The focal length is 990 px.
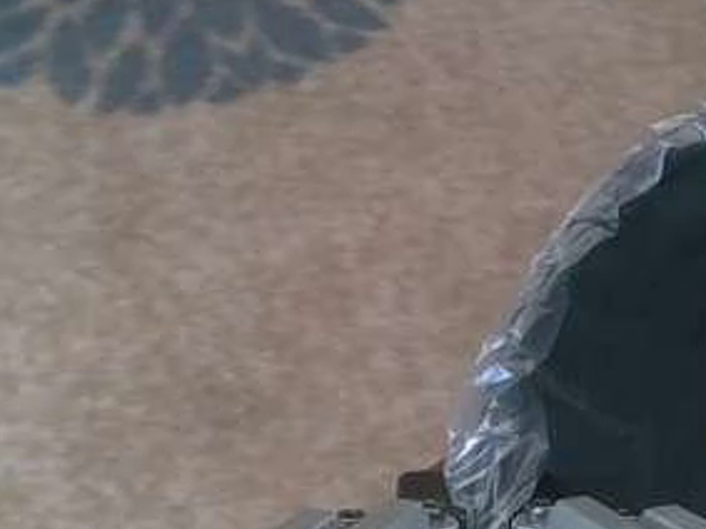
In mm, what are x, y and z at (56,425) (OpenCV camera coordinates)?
(-141, 77, 481)

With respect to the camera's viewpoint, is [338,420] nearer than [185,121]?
Yes

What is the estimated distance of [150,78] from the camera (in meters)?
0.571

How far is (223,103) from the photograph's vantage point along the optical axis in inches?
22.29

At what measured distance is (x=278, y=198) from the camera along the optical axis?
1.772 ft

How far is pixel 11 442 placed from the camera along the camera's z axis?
0.477 m

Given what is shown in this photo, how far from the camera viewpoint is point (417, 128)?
22.15 inches

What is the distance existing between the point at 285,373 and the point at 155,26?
231mm

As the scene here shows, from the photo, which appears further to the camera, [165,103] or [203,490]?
[165,103]

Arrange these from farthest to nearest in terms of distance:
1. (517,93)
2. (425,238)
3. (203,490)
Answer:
(517,93) > (425,238) > (203,490)

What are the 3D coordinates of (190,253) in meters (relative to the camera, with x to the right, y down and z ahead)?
(-0.084, -0.006, 0.524)

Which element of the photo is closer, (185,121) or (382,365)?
(382,365)

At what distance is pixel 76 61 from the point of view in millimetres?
576

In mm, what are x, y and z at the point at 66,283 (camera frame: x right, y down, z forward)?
(-146, 10, 514)

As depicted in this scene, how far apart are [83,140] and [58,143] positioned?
1.3cm

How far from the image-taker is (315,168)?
54.9 cm

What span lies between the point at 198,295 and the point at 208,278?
1.1cm

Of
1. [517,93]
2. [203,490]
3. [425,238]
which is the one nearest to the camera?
[203,490]

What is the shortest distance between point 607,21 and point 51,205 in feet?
1.139

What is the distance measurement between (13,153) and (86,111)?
0.149ft

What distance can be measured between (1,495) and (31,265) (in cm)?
11.8

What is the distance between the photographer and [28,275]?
51.5 centimetres

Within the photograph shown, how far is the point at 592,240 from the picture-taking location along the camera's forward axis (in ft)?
0.650
